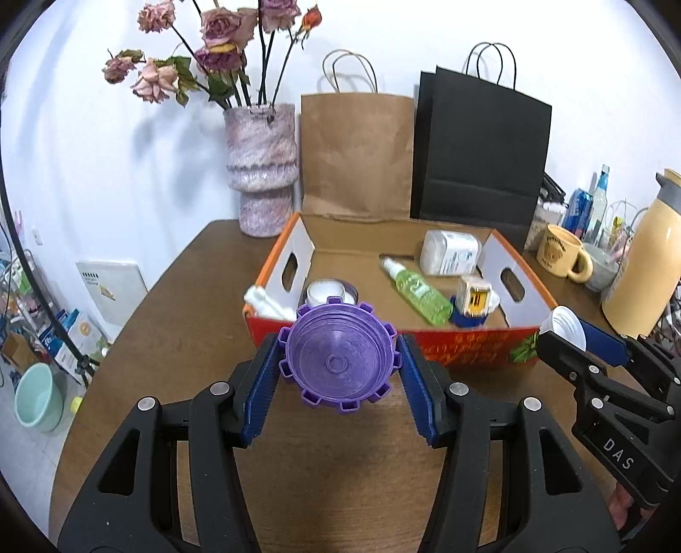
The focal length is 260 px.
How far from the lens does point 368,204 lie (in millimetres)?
459

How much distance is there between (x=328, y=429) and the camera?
0.626ft

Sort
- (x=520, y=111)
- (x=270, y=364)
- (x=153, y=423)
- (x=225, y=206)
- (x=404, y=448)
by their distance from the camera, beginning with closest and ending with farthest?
(x=153, y=423) → (x=270, y=364) → (x=404, y=448) → (x=520, y=111) → (x=225, y=206)

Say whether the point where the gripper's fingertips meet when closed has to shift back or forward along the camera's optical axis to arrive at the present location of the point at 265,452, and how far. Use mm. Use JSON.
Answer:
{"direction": "forward", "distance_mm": 37}

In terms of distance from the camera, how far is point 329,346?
0.360ft

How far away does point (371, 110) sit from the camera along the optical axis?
38.6 centimetres

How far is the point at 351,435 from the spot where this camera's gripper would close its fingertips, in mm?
118

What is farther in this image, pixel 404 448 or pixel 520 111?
pixel 520 111

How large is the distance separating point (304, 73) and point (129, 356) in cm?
53.3

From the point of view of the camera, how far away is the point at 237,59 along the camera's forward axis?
0.245 metres

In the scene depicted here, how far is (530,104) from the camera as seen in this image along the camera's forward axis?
11.76 inches

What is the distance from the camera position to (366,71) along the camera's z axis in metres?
0.386

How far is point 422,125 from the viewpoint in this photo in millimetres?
382

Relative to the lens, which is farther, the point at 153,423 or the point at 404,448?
the point at 404,448

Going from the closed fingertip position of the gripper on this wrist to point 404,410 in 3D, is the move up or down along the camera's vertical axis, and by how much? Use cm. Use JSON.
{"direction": "down", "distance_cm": 9.1}

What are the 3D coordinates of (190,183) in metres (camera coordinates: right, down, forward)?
(-0.342, -0.197, 0.513)

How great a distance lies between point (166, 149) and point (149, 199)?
14.9 centimetres

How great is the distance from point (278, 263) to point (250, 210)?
0.665 ft

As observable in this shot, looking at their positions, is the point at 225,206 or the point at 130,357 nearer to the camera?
the point at 130,357

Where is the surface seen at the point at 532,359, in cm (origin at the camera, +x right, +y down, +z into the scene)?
(22.3, 10.4, 22.8)

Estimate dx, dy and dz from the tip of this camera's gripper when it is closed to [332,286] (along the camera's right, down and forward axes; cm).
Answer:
(-0.7, -1.5, 17.6)

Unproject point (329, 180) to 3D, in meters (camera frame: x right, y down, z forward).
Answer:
(-0.017, -0.161, 0.456)

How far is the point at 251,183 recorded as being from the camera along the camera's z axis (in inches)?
15.35

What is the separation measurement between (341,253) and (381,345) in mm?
318

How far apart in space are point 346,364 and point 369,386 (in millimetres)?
14

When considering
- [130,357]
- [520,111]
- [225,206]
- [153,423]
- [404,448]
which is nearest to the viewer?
[153,423]

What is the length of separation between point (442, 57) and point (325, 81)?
9.25 inches
